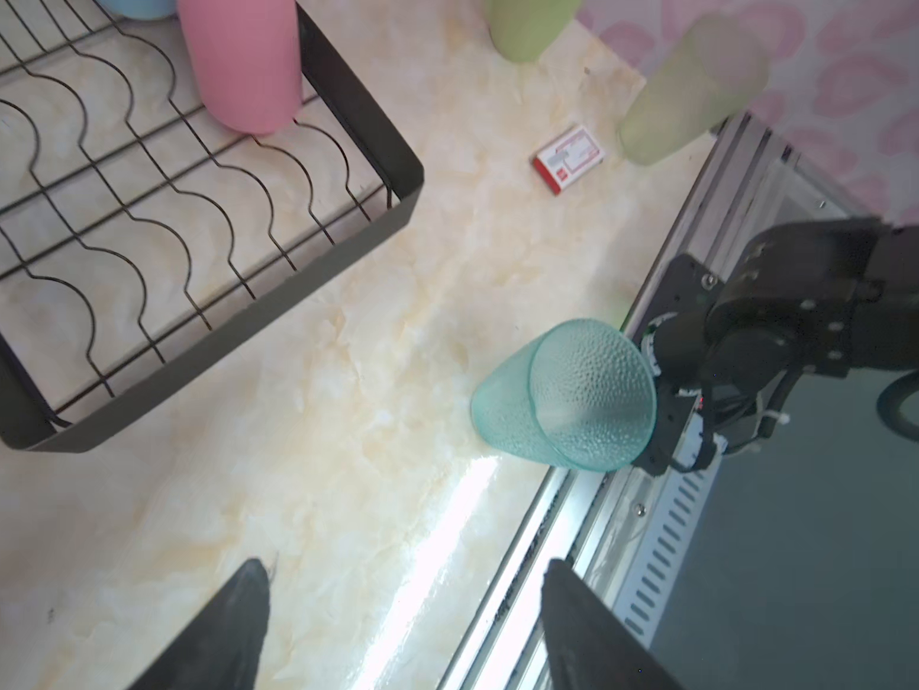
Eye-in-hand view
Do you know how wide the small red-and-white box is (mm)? About 41 millimetres
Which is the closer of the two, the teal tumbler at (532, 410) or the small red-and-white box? The teal tumbler
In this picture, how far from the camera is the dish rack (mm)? About 276 millimetres
